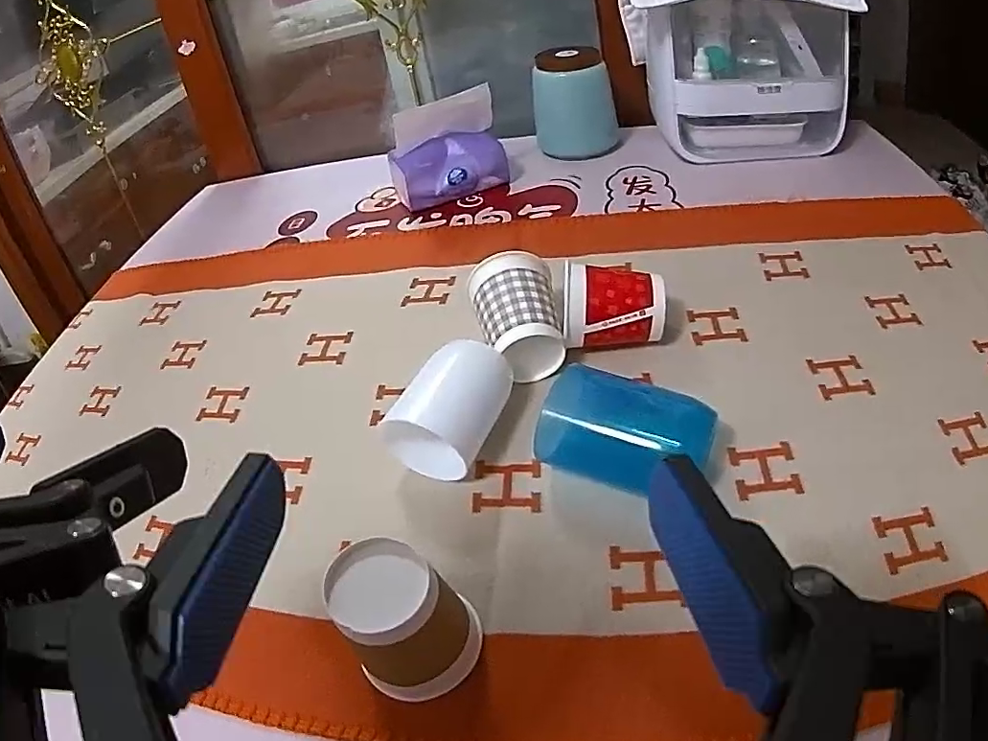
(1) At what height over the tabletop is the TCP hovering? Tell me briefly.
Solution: The tips are 217 mm up.
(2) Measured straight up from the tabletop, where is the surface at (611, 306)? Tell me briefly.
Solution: Its height is 49 mm.
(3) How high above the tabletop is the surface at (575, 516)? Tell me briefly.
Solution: It's 0 mm up.
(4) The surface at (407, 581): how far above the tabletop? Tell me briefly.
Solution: It's 82 mm up.
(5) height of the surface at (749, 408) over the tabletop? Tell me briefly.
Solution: Its height is 0 mm.
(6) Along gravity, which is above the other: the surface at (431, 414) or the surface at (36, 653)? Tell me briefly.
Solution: It's the surface at (36, 653).
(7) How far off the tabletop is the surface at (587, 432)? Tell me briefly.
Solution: It's 49 mm up.
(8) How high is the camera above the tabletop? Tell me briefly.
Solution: It's 323 mm up.
